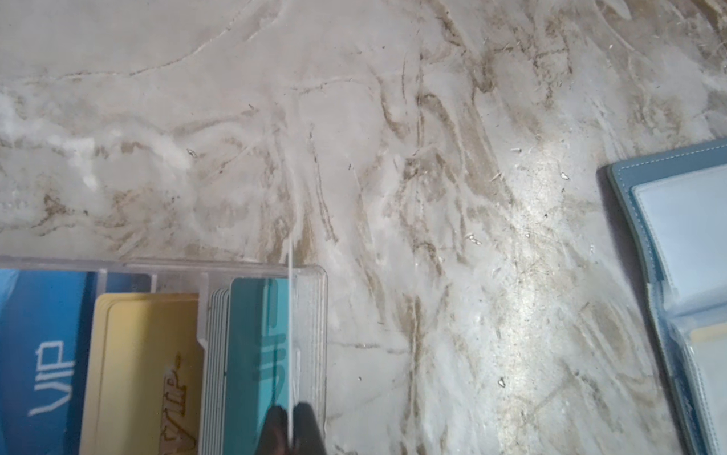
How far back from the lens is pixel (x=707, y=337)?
22 cm from the camera.
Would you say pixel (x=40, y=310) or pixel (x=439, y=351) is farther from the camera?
Pixel (x=439, y=351), it's more distant.
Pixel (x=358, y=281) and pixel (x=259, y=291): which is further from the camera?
Pixel (x=358, y=281) is the more distant one.
